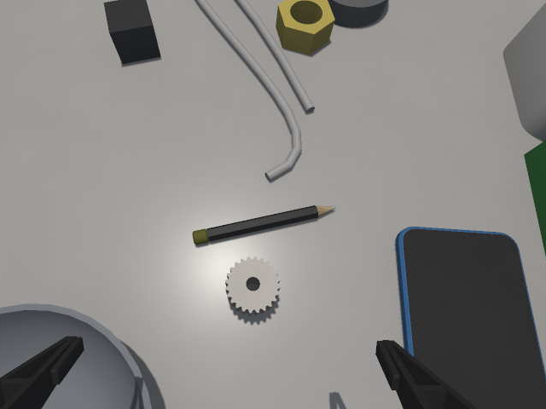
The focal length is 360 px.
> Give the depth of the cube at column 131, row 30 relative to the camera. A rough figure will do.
24 centimeters
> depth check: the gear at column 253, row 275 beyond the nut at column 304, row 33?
No
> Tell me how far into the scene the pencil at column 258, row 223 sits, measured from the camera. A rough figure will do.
22 centimeters
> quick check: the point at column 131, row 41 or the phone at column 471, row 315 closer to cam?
The phone at column 471, row 315
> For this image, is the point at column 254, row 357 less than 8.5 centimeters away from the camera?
No
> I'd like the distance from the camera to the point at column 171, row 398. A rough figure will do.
19 centimeters
